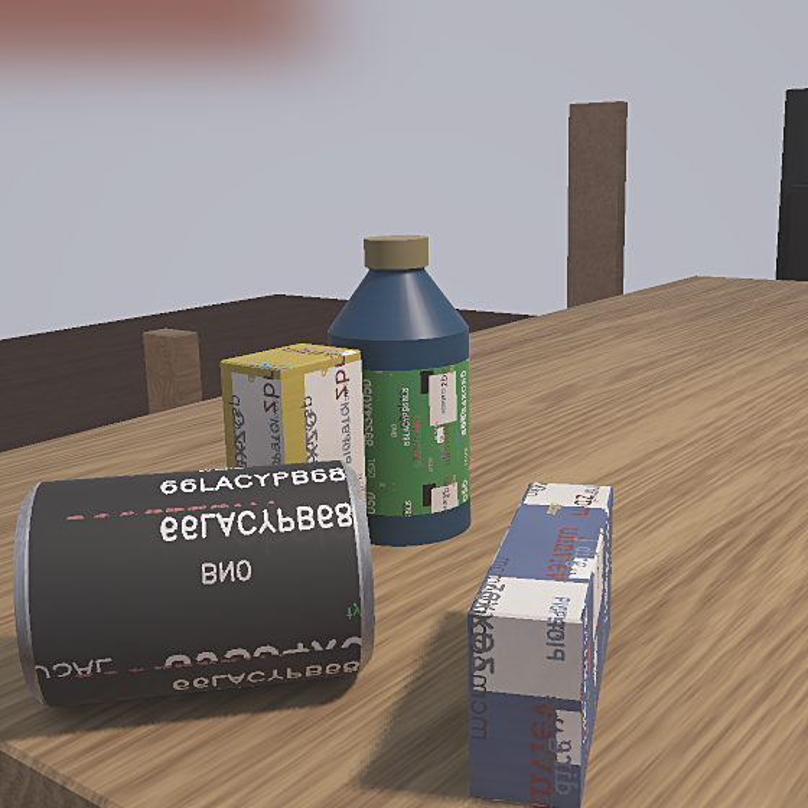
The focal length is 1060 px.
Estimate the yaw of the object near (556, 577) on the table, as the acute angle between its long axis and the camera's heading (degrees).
~15°
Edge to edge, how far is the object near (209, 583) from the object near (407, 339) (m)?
~0.08m
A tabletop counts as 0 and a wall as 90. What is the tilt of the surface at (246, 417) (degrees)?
~90°
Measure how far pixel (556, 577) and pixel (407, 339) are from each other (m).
~0.19m
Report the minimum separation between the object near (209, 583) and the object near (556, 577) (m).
~0.04m
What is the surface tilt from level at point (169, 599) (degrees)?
~77°
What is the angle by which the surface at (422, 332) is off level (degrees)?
~56°
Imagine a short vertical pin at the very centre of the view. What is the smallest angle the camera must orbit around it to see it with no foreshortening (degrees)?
~13°
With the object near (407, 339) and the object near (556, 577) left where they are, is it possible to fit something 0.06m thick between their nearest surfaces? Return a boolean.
True
